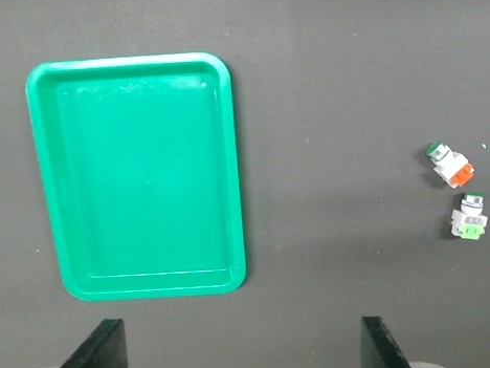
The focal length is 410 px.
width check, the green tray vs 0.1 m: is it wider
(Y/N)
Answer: Y
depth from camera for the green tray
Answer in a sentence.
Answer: I'd say 0.562 m.
